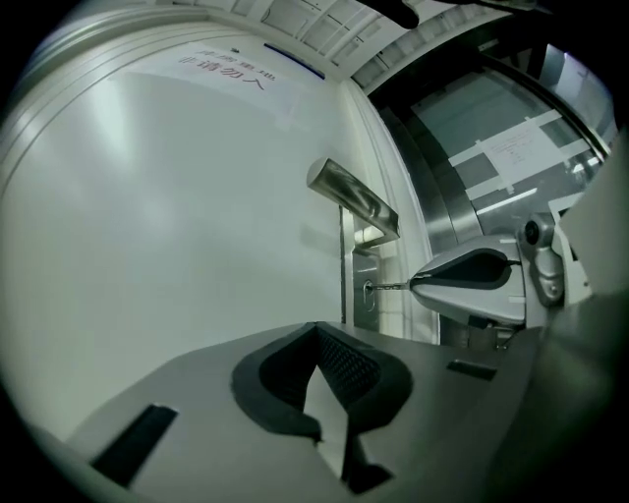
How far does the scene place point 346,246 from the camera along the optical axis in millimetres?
183

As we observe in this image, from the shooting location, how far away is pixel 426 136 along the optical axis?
1.687 ft

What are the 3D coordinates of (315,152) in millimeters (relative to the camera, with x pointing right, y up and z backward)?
(3, 149, -200)

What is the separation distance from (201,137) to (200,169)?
4.3cm

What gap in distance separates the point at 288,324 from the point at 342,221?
0.142 meters

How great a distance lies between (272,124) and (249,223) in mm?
155

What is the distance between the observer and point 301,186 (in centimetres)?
16.6

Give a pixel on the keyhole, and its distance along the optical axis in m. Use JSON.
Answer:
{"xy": [368, 290], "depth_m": 0.179}

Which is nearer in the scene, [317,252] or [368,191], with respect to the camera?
[368,191]

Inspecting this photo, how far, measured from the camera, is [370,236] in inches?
7.08

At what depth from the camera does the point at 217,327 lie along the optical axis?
0.087m

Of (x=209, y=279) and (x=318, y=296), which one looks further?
(x=318, y=296)

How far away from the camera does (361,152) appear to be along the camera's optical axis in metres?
0.303

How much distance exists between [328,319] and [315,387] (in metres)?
0.077

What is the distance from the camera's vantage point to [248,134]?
0.445ft

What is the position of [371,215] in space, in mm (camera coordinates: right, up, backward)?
(51, 32, -126)

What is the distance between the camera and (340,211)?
19.9 centimetres

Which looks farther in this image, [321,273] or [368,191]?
[321,273]
